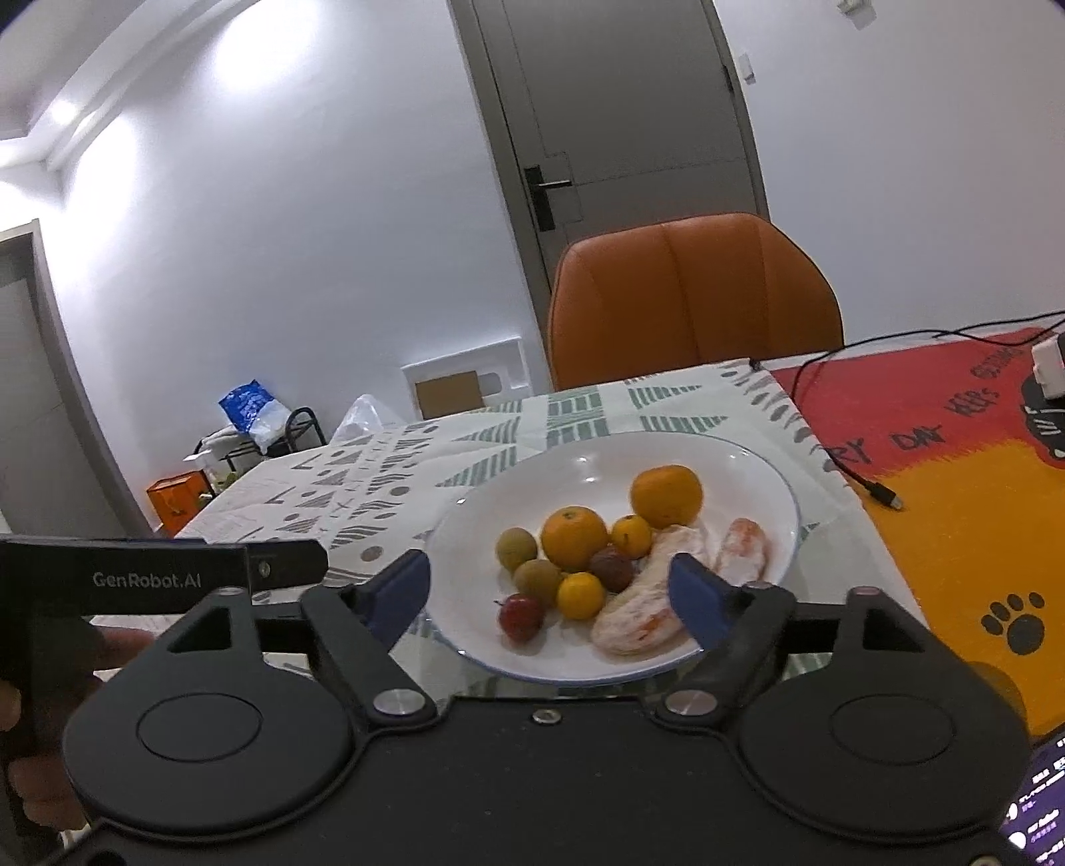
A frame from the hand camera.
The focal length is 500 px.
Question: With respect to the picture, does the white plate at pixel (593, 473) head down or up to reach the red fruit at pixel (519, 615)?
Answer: Down.

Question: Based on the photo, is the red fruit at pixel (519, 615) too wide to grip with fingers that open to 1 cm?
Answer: Yes.

